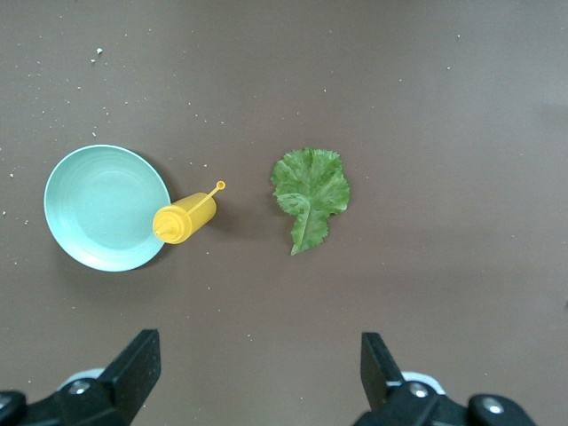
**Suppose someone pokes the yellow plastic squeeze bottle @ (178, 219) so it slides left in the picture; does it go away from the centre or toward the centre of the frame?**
away from the centre

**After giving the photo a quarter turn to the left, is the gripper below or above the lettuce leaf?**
below

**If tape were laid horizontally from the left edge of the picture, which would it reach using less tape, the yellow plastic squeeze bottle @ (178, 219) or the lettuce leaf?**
the yellow plastic squeeze bottle

